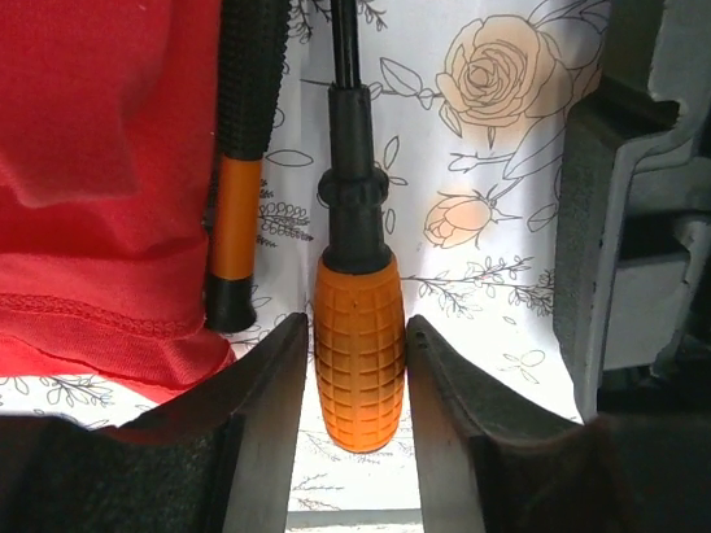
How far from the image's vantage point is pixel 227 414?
3.07 inches

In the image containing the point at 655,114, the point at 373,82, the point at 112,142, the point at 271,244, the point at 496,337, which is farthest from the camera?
the point at 496,337

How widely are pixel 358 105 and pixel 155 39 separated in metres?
0.045

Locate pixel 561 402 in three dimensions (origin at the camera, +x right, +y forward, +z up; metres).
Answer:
(0.078, 0.188, -0.051)

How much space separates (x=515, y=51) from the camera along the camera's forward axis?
0.380ft

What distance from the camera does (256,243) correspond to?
0.137 m

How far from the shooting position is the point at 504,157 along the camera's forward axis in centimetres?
13.0

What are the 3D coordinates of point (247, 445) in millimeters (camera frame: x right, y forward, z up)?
(-16, 73, -26)

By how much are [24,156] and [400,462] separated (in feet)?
0.568

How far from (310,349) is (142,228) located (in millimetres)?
69

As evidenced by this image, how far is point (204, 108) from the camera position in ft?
0.329

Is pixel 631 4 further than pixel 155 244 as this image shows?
No

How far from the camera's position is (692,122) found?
0.094 metres

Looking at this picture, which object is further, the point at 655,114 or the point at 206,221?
the point at 206,221

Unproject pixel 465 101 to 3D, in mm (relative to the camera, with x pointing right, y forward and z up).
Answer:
(27, 121, 40)

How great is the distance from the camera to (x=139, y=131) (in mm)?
92

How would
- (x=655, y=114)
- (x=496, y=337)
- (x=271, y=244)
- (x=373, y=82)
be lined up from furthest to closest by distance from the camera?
(x=496, y=337) → (x=271, y=244) → (x=373, y=82) → (x=655, y=114)

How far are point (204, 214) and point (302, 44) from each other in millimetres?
48

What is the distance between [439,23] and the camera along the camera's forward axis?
0.364 ft

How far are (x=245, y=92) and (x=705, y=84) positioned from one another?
0.088 m

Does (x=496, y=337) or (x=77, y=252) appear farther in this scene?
(x=496, y=337)

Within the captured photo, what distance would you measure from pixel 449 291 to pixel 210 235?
0.234 feet

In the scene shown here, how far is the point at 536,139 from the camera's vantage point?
129 millimetres
